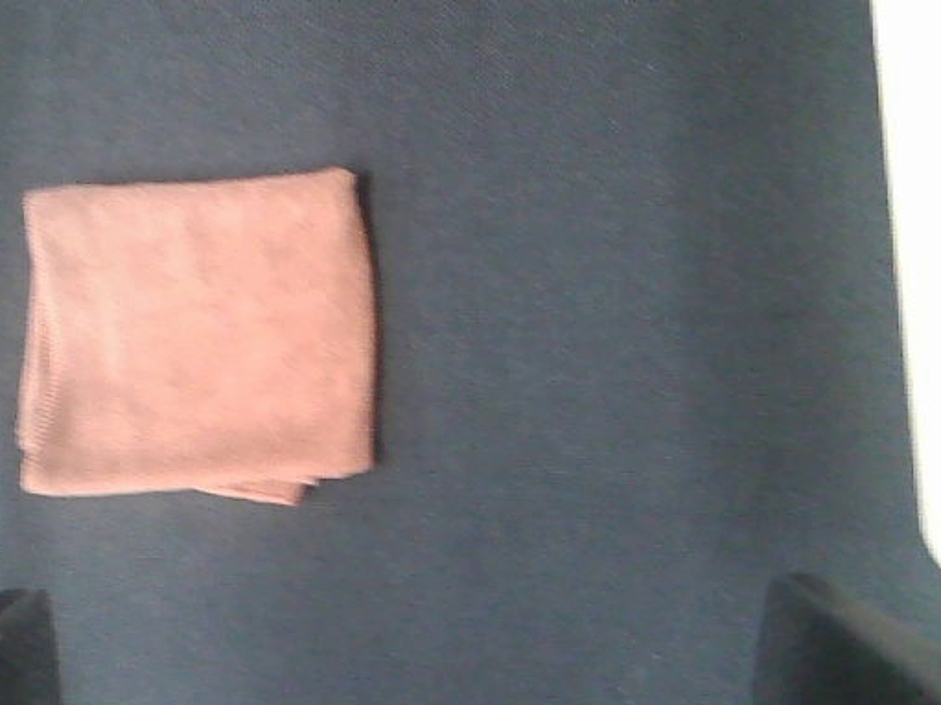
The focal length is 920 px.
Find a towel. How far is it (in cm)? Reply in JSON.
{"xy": [197, 332], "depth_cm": 45.0}
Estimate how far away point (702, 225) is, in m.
0.40
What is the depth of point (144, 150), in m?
0.47
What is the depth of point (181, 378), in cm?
45.0
